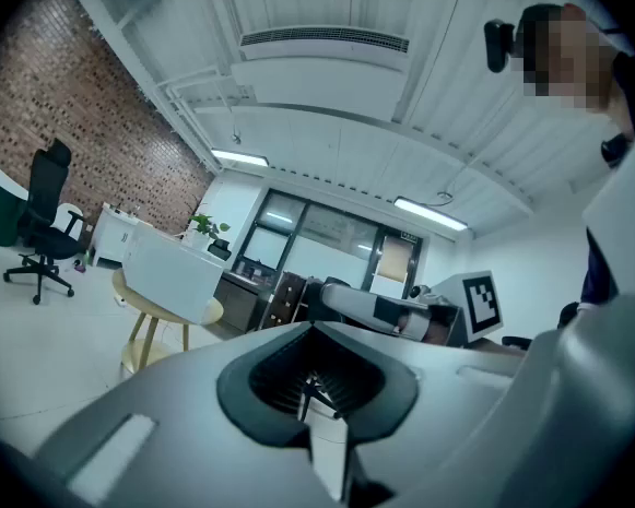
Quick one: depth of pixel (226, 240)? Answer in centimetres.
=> 302.4 cm
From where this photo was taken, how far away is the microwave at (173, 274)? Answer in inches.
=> 19.9 in
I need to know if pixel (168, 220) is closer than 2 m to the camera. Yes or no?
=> No
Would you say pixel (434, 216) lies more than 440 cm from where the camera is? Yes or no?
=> No
